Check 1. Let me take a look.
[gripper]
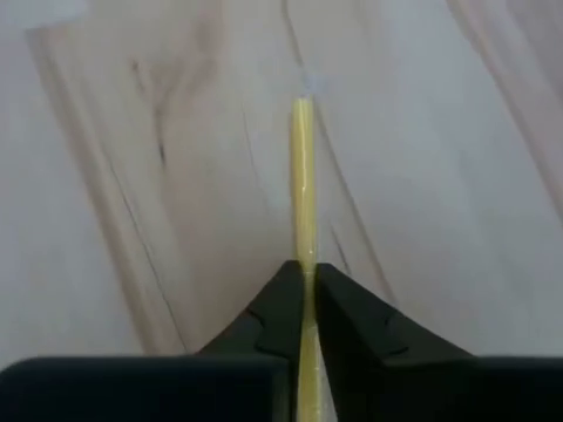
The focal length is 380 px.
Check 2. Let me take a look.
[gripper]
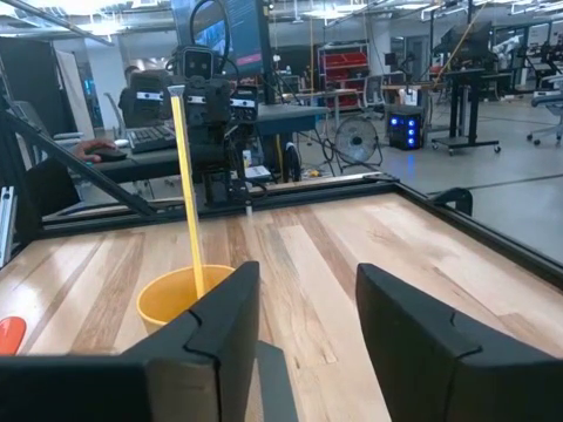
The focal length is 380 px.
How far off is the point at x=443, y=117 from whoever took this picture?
523.6 cm

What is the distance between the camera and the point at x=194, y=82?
53.1 cm

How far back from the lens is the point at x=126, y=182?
104.5 cm

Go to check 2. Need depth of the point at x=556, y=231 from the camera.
254.6 cm

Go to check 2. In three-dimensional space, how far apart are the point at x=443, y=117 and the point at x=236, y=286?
575.8 cm

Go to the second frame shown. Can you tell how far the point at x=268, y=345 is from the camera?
37.3 cm

